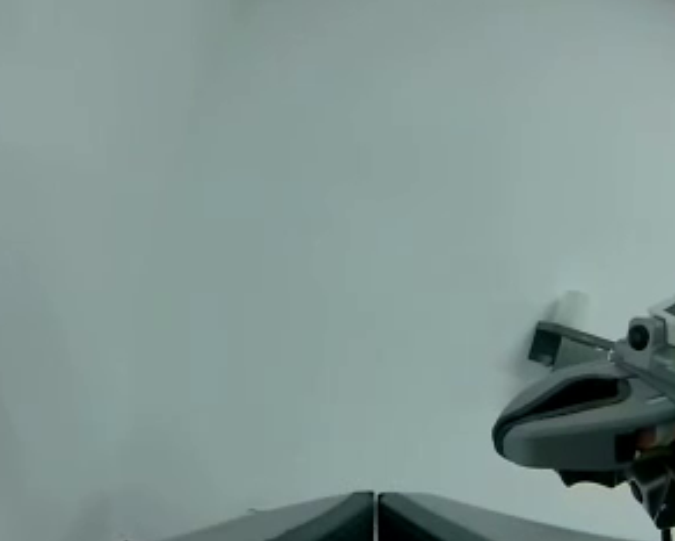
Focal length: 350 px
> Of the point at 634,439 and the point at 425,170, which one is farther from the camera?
The point at 425,170
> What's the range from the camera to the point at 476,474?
77.6 cm
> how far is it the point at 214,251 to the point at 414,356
57.3 cm
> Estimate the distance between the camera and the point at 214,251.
89.8 cm
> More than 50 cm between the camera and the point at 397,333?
Yes
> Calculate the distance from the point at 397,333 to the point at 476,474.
44.6 cm
